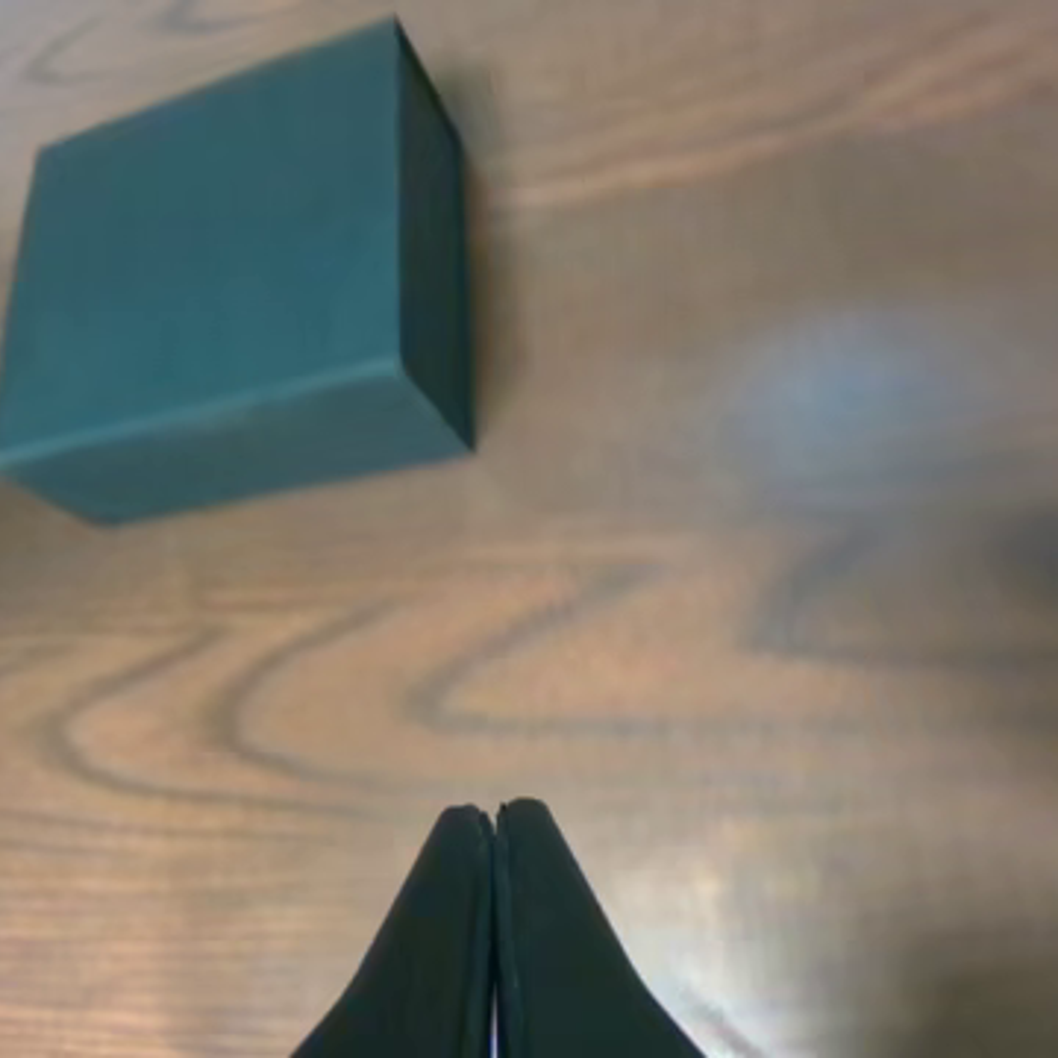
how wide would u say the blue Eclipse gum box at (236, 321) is That'd be about 0.213 meters.
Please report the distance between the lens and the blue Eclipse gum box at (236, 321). Maybe 0.385 meters.
